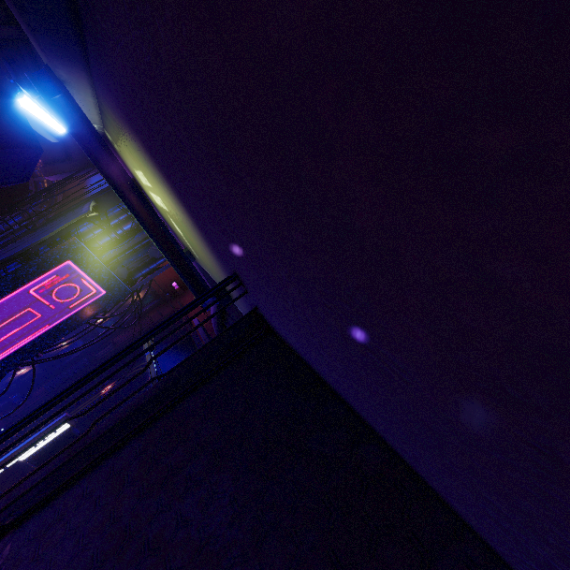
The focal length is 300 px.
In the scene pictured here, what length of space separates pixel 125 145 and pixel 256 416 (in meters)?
6.64

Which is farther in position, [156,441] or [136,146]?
[136,146]

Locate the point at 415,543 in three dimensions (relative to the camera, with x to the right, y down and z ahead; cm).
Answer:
(104, 206, 236)

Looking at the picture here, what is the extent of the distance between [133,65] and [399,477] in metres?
4.05

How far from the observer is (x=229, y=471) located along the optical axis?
351cm

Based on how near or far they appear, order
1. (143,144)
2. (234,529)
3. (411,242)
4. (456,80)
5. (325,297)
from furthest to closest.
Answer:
(143,144) → (234,529) → (325,297) → (411,242) → (456,80)

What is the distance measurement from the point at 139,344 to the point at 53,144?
619 inches

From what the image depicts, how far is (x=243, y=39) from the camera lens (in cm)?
94

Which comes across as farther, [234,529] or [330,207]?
[234,529]

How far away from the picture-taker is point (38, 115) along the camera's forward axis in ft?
23.2

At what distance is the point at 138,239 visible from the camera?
655 inches

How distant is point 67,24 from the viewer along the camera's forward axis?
294 cm

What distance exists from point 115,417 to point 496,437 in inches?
216

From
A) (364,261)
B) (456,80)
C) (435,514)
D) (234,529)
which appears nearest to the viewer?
(456,80)

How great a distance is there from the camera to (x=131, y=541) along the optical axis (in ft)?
11.0

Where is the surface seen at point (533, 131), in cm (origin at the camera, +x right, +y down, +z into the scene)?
(39, -24, 47)

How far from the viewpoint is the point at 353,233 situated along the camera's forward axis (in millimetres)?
1098

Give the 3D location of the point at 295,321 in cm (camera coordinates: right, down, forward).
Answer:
(11, 37, 303)

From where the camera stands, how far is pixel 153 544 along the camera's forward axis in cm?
323

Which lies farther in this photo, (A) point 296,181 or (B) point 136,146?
(B) point 136,146

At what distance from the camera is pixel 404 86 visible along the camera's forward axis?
600 millimetres

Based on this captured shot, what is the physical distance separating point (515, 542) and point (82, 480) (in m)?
5.19

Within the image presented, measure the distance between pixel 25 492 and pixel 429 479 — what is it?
5208mm
